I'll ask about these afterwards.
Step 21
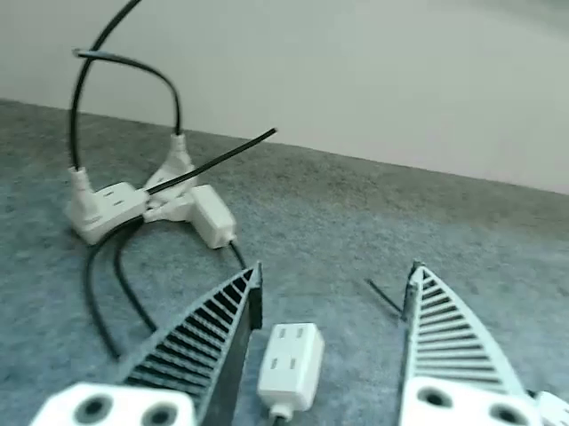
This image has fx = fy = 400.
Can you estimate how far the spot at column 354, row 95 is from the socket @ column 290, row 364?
About 331 mm.

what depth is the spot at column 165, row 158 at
The depth is 420 mm.

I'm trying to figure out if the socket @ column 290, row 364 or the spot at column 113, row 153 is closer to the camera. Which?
The socket @ column 290, row 364 is closest.

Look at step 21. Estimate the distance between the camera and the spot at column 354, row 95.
I'd say 465 mm.

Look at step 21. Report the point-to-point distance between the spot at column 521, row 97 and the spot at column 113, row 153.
Around 491 mm, point to point.

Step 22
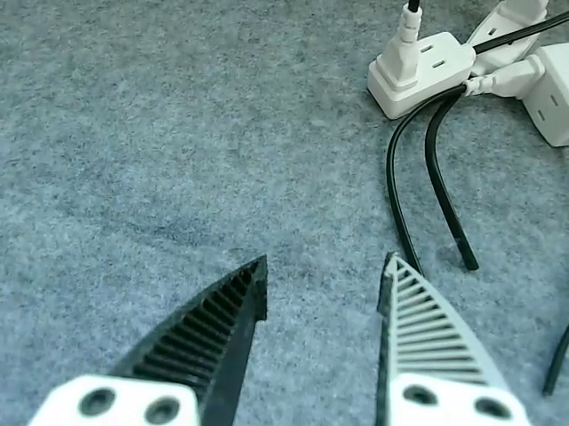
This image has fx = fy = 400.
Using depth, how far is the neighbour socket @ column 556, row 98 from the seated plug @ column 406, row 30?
Around 86 mm.

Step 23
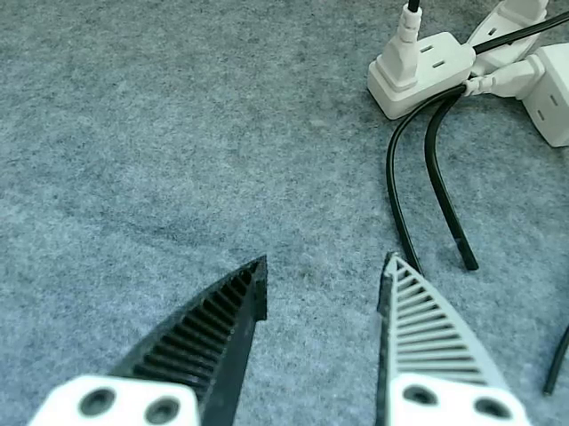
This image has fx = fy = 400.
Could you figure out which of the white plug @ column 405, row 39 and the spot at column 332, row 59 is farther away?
That would be the spot at column 332, row 59.

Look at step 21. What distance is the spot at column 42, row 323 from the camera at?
252 mm.

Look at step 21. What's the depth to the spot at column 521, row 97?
Its depth is about 510 mm.

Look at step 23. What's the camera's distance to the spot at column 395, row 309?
103 mm, roughly.

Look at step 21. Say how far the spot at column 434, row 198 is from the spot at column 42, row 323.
About 445 mm apart.

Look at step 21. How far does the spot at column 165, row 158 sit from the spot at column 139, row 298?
I get 183 mm.

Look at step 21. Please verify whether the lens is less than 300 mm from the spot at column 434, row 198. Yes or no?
No.

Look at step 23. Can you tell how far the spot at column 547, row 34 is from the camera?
It's roughly 262 mm from the lens.

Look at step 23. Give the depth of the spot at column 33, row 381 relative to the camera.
It's 165 mm away.

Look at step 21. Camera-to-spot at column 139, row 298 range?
Around 281 mm.

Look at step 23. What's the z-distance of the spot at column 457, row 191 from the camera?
Close to 206 mm.

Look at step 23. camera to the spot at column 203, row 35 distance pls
Depth: 265 mm.

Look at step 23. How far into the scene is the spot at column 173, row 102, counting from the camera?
About 237 mm.

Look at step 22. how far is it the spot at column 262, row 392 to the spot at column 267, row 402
~4 mm

